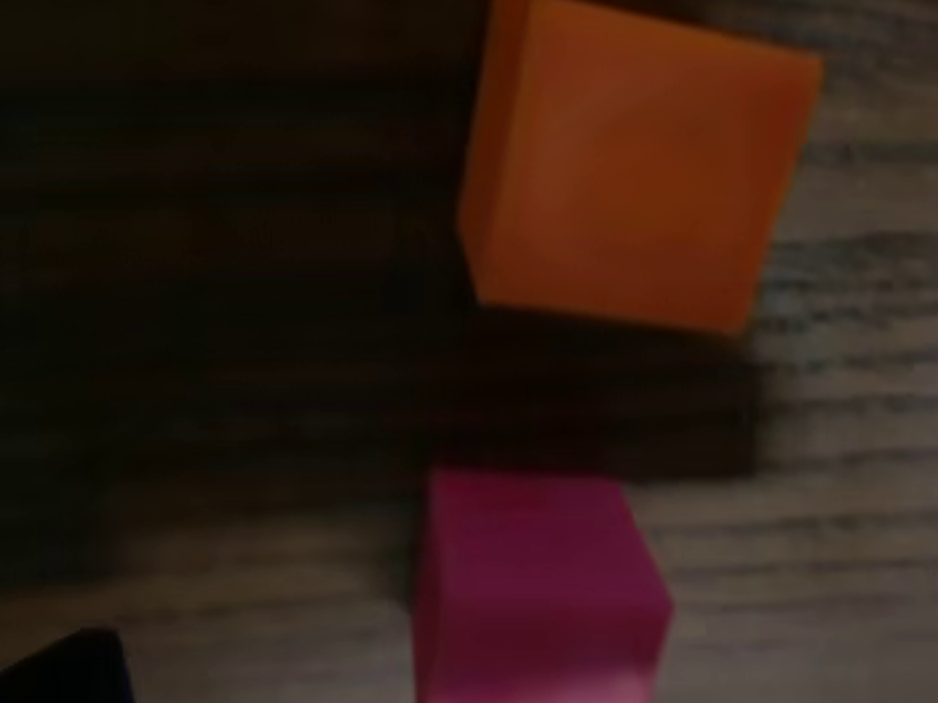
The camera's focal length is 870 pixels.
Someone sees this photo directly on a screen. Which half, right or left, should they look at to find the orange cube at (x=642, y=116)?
right
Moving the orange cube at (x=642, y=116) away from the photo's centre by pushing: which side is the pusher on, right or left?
left
